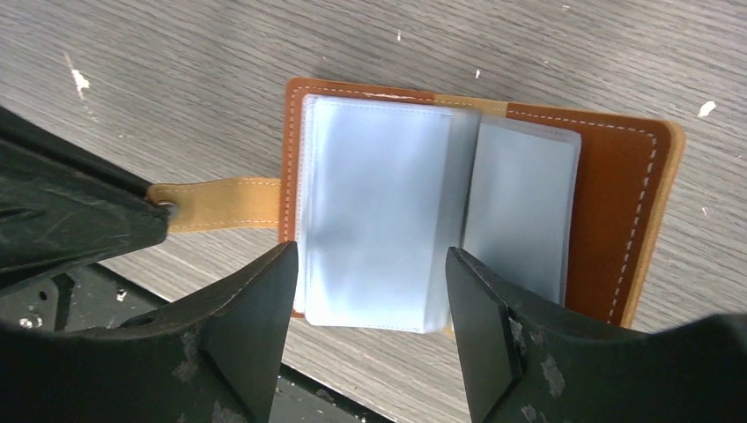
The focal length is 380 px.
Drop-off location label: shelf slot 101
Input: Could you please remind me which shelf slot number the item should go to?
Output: Shelf slot 101
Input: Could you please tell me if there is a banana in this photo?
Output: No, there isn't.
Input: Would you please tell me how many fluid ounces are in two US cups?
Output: 16 fluid ounces
Input: The gripper needs to line up with the brown leather card holder at (617,203); what side-to-side move does that take, in millimetres? Just the number. Positive means left.
Output: -71
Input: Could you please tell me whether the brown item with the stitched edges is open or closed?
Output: Open
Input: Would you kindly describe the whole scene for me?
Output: A brown item with light stitching along its edges lies on a greyish wood-grain surface, with pale rectangular panels inside it and a tan strap on its left side. Black gripper parts reach in from the left and bottom of the view. A few small white marks or specks are scattered over the surface.
